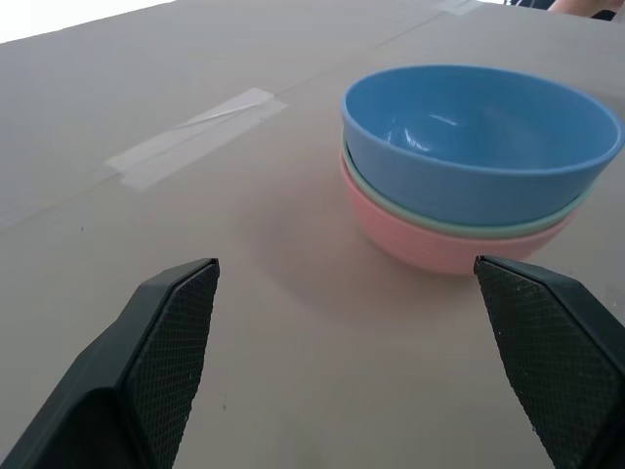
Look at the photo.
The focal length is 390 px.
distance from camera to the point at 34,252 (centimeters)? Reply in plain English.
Approximately 26.1cm.

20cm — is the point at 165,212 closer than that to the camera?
nope

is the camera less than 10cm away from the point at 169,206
nope

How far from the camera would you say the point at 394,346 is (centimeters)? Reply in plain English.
The camera is 20.0cm from the point at 394,346.

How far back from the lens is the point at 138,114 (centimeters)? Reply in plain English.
39.9cm or so.

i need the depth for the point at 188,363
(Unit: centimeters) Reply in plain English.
The point at 188,363 sits about 7.8cm away.

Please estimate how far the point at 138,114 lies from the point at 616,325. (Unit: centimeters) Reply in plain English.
It comes to 43.2cm.

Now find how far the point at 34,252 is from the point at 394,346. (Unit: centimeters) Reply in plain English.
It's about 24.5cm.

